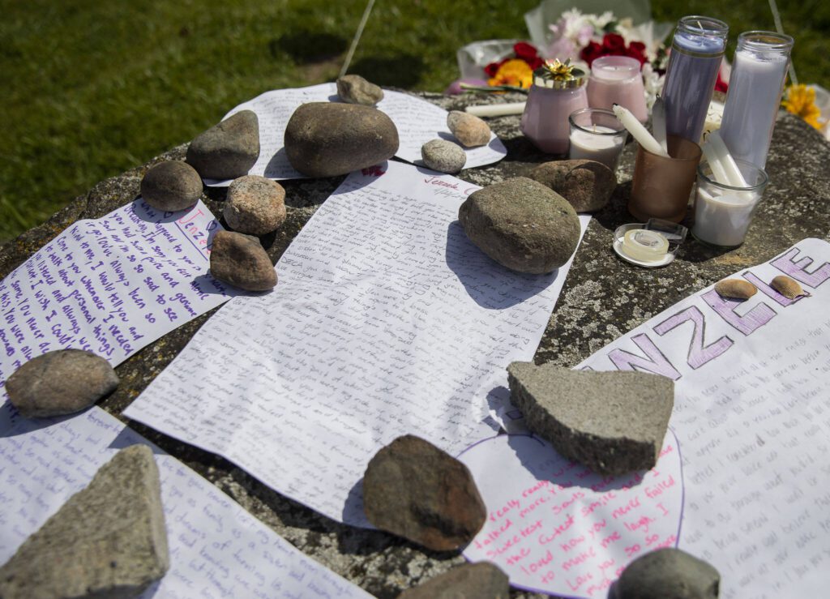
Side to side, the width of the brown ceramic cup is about 57 millimetres.
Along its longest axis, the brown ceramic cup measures 82 millimetres.
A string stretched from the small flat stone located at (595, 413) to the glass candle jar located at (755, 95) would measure 325 millimetres.
